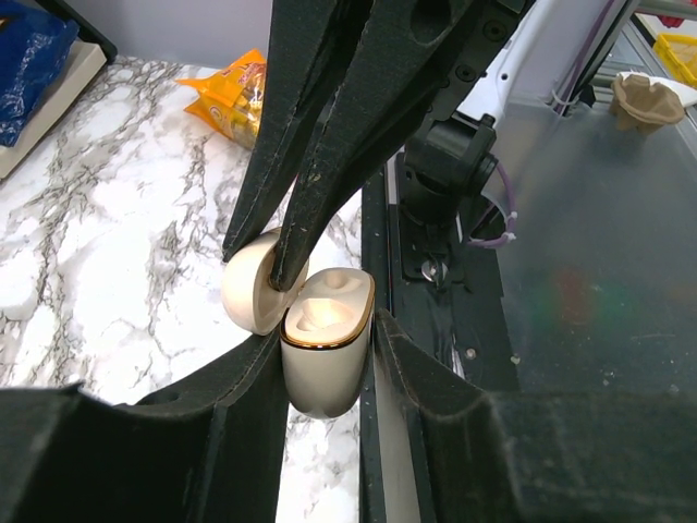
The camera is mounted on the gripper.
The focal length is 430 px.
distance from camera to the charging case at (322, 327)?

11.3 centimeters

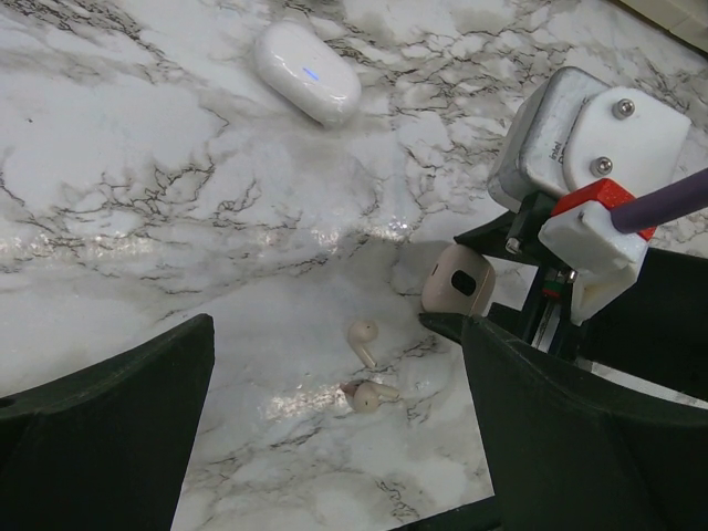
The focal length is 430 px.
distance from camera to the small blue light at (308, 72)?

24.1 centimeters

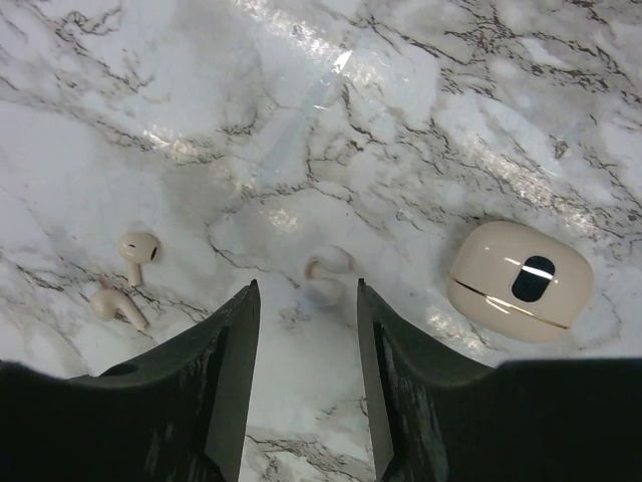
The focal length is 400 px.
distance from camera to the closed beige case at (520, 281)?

15.3 centimeters

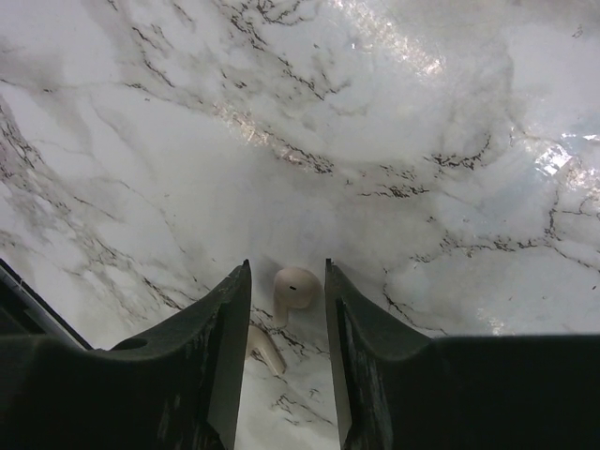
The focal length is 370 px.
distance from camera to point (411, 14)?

12.0 centimeters

